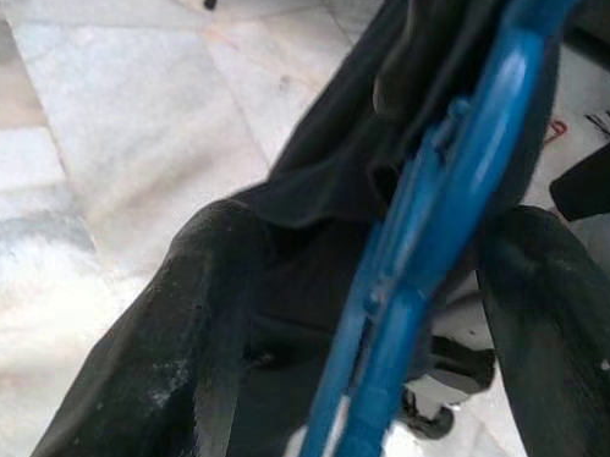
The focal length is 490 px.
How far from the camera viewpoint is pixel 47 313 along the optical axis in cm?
70.1

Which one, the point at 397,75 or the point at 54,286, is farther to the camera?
the point at 54,286

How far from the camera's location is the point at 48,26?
0.90 metres

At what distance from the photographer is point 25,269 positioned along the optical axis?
72.0cm

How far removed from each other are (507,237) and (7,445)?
28.60 inches

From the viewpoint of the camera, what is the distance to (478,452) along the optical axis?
74.3 cm

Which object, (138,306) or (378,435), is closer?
(138,306)

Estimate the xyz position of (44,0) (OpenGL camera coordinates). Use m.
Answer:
(-0.486, 0.426, -0.921)

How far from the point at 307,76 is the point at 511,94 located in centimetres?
95.2

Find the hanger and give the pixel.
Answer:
(427, 249)

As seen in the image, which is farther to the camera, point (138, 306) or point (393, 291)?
point (393, 291)

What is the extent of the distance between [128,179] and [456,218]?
801mm

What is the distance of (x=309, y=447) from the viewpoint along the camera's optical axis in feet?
0.37

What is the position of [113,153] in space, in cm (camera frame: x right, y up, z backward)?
(-31.8, 12.5, -82.6)

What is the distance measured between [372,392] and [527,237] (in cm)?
4.3

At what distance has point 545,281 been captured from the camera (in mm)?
72

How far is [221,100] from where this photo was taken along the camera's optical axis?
0.91 m

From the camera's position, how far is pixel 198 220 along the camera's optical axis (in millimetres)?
90
